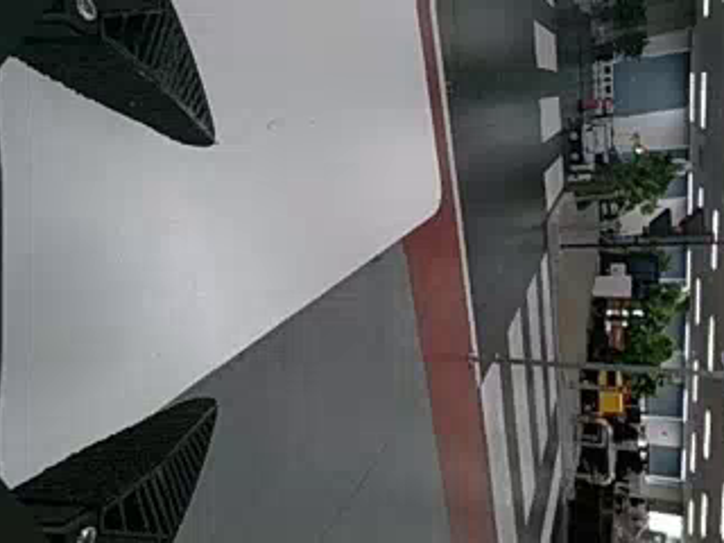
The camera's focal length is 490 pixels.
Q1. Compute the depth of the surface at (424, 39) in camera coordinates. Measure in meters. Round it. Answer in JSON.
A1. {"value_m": 2.8}

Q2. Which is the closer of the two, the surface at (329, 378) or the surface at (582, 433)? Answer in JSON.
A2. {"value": "surface at (329, 378)"}

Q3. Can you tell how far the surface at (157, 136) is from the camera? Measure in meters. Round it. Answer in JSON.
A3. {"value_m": 0.3}

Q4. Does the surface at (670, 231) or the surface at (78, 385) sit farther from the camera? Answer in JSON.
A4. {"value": "surface at (670, 231)"}

